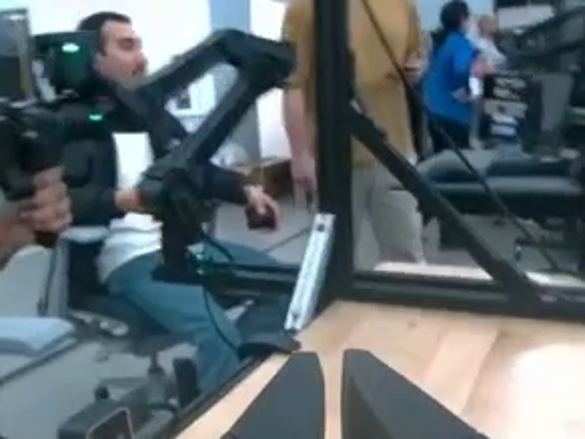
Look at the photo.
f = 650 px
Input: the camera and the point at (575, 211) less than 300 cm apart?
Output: yes
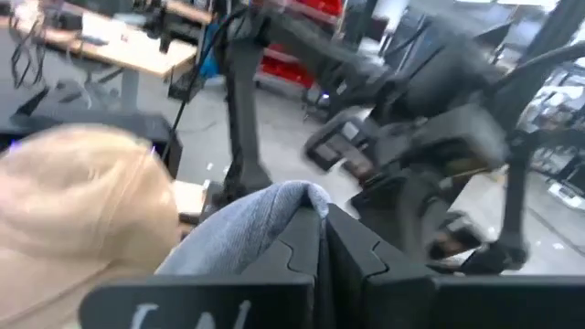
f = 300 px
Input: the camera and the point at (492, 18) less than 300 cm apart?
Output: no
